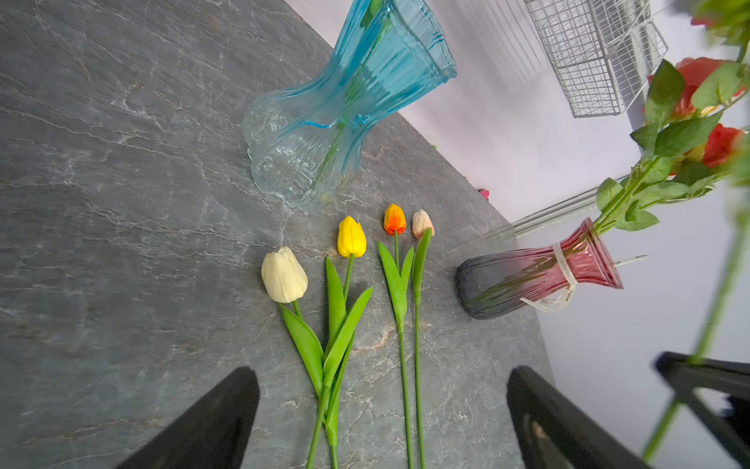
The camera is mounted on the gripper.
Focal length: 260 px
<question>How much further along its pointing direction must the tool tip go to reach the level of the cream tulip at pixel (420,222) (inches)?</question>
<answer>roughly 13 inches</answer>
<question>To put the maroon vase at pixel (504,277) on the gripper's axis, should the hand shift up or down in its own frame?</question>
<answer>down</answer>
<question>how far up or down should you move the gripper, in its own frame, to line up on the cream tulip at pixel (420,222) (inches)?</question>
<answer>4 inches down</answer>
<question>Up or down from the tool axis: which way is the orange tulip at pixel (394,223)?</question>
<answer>down</answer>
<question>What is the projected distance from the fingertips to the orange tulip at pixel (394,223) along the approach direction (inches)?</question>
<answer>roughly 11 inches</answer>
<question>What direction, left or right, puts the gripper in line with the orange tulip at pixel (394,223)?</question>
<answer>right</answer>
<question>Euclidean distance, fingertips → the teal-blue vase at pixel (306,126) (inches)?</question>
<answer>roughly 7 inches</answer>
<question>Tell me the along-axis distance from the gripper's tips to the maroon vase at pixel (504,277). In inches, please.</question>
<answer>roughly 11 inches</answer>
